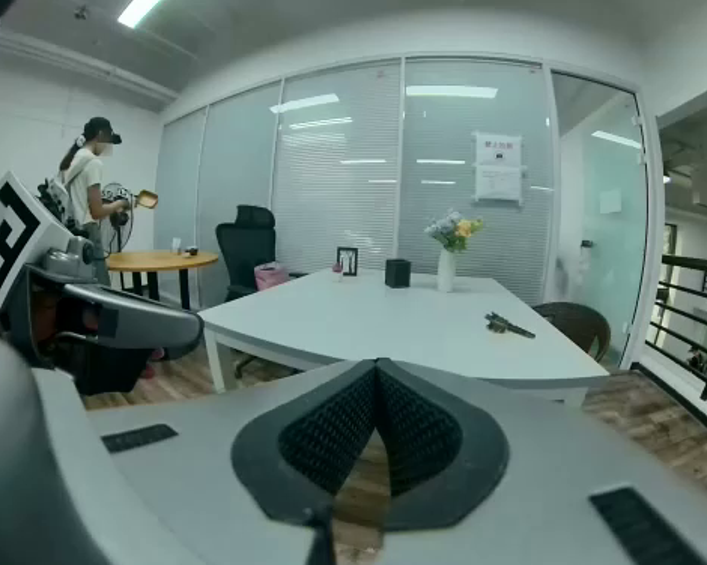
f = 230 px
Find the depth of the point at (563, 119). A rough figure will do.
about 100 centimetres
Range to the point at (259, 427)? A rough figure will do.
about 7 centimetres
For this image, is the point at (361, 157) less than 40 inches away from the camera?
no
